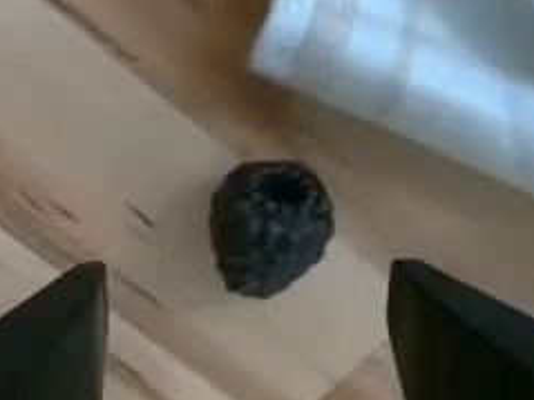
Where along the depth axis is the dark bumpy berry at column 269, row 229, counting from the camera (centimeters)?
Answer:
around 12.6 centimeters
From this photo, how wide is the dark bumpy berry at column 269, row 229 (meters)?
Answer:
around 0.023 meters
